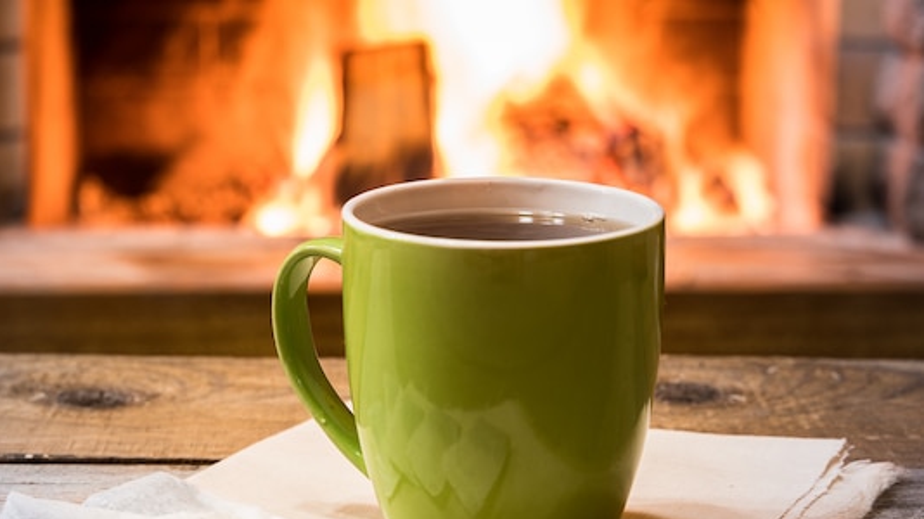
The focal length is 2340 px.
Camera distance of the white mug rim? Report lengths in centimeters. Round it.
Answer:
63cm
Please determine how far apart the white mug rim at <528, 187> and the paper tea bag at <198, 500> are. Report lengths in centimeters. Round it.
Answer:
12cm
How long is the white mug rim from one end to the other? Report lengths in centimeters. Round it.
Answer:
8cm
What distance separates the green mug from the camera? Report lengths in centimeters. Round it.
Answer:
58cm
